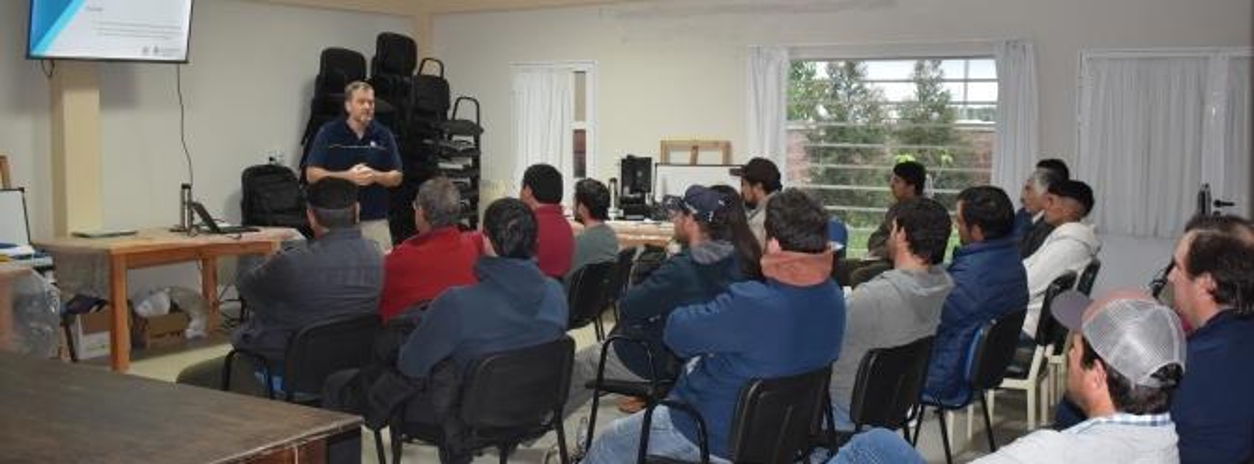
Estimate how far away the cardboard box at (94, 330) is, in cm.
666.2
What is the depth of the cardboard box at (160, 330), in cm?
683.2
